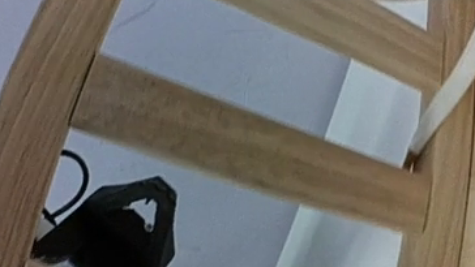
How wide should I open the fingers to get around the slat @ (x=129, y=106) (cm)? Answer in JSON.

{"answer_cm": 2.5}

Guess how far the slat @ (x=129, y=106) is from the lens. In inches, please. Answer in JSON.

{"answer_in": 5.7}

